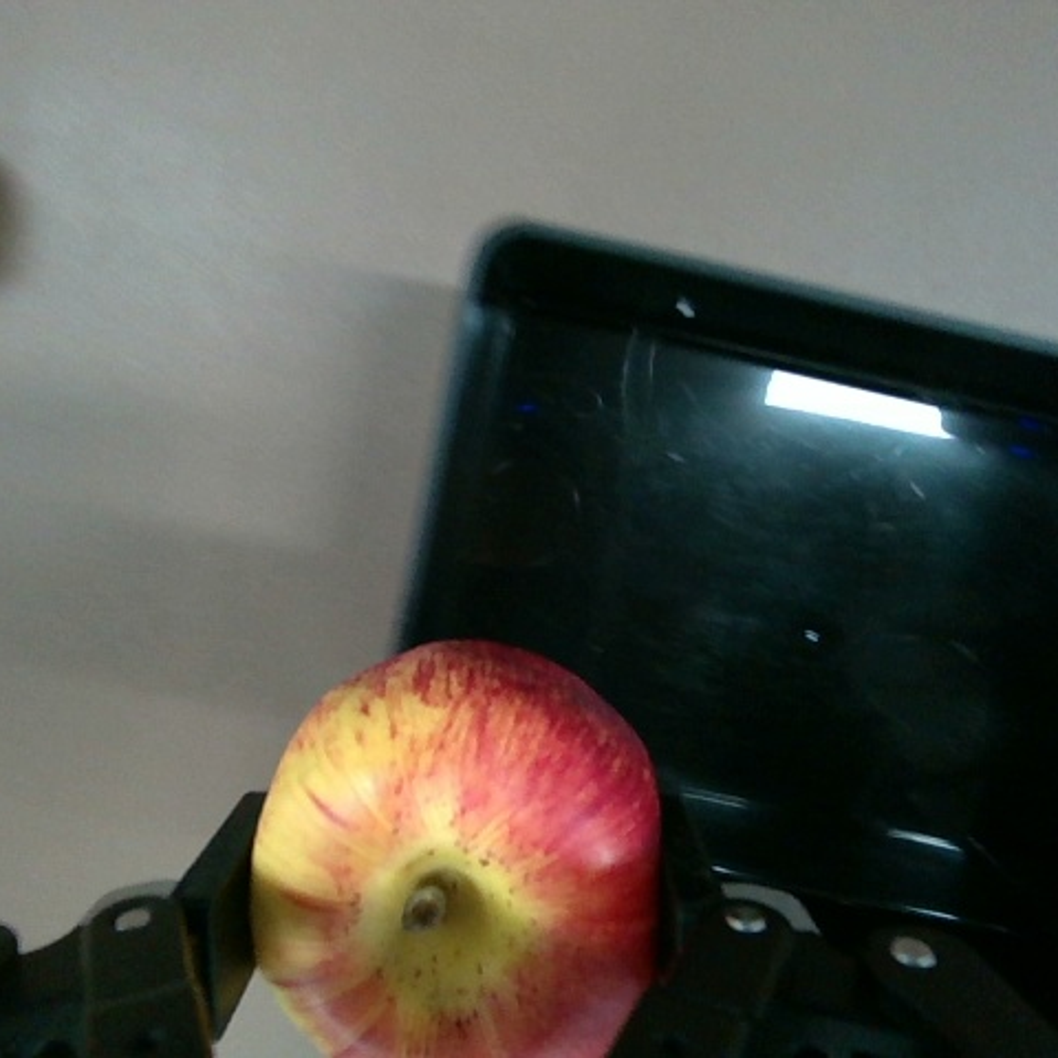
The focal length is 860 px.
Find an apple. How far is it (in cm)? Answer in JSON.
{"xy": [457, 843], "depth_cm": 12.9}
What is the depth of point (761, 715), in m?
0.359
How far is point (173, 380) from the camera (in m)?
0.342
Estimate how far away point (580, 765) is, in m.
0.134
